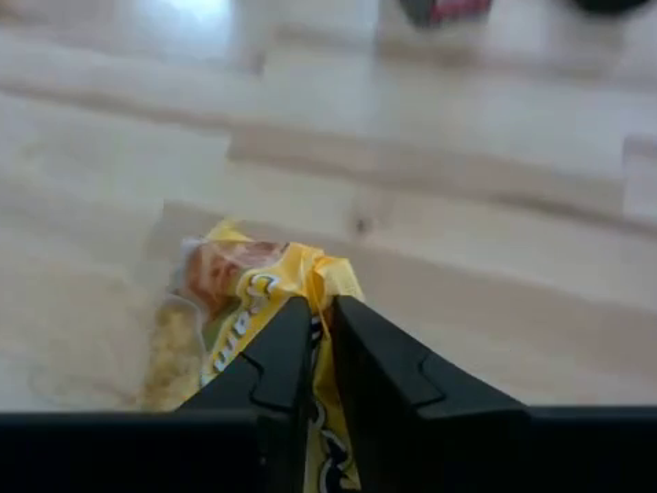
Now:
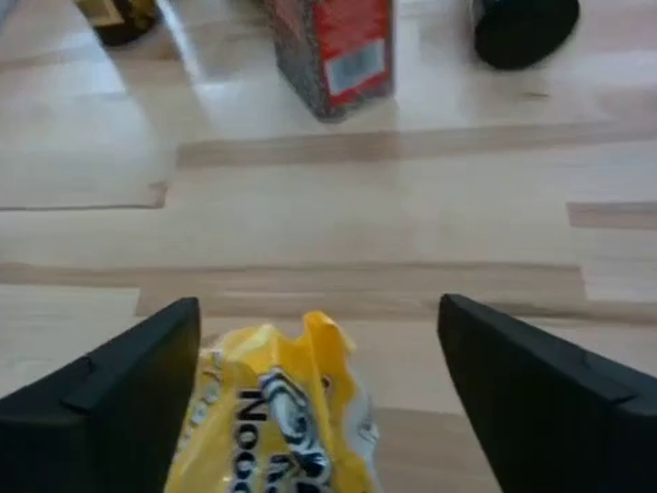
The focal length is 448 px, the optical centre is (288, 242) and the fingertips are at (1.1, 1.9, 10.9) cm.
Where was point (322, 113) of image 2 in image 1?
[421, 21]
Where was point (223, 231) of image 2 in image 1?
[312, 103]
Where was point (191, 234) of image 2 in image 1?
[282, 100]
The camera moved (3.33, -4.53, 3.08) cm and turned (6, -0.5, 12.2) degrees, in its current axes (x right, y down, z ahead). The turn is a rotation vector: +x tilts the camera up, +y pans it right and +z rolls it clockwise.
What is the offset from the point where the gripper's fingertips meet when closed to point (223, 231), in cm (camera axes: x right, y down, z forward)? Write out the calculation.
Same point in image 1: (312, 103)
Lens distortion: small
With the camera's turn undone = (312, 103) rotated by (-6, 0.5, -12.2) degrees = (291, 150)
Parallax in y = 150 − 231 = -81 px
Pixels from centre = 150 − 242 = -92 px
Depth = (focal length × move down − pixels from centre × move ahead) / parallax = (448 × (-4.53) − (-92) × 3.08) / (-81) = (-2029.44 − (-283.36)) / (-81) = -1746.08 / (-81) = 21.6 cm
Right of the camera = (x − centre x) × depth / focal length = (223 − 288) × 21.6 / 448 = -3.1 cm
Down from the camera = (y − centre y) × depth / focal length = (231 − 242) × 21.6 / 448 = -0.5 cm
Offset = (right, down, depth) − fingertips = (-3.1, -0.5, 21.6) − (1.1, 1.9, 10.9) = (-4.2, -2.4, 10.7) cm
Would the fingertips close on that exact spot? no
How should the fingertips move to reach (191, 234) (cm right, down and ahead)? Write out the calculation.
Same point in image 1: (282, 100)
Lens distortion: small
With the camera's turn undone = (282, 100) rotated by (-6, 0.5, -12.2) degrees = (262, 154)
Parallax in y = 154 − 234 = -80 px
Pixels from centre = 154 − 242 = -88 px
Depth = (focal length × move down − pixels from centre × move ahead) / parallax = (448 × (-4.53) − (-88) × 3.08) / (-80) = (-2029.44 − (-271.04)) / (-80) = -1758.4 / (-80) = 22.0 cm
Right of the camera = (x − centre x) × depth / focal length = (191 − 288) × 22.0 / 448 = -4.8 cm
Down from the camera = (y − centre y) × depth / focal length = (234 − 242) × 22.0 / 448 = -0.4 cm
Offset = (right, down, depth) − fingertips = (-4.8, -0.4, 22.0) − (1.1, 1.9, 10.9) = (-5.9, -2.3, 11.1) cm
Would the fingertips close on that exact spot? no
